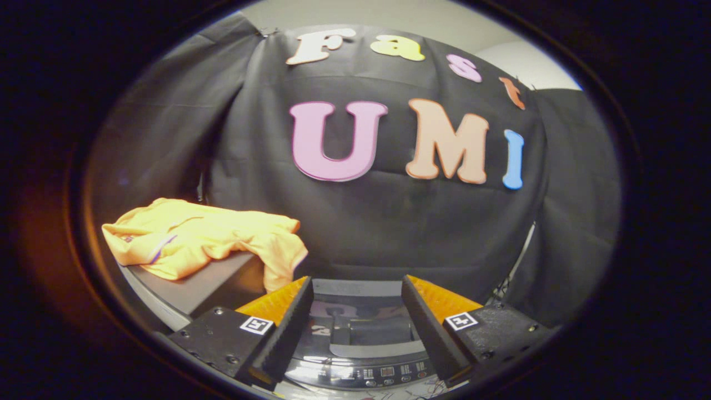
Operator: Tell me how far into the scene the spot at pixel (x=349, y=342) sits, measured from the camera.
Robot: Around 0.244 m.
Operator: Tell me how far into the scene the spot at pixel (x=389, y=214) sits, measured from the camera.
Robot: Around 0.581 m.
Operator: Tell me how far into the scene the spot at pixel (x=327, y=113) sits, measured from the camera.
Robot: Around 0.518 m.
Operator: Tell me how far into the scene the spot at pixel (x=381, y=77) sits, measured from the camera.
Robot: Around 0.493 m.
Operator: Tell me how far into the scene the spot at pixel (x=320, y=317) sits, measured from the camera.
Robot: Around 0.308 m.
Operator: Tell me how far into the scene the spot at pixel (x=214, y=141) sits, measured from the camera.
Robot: Around 0.511 m.
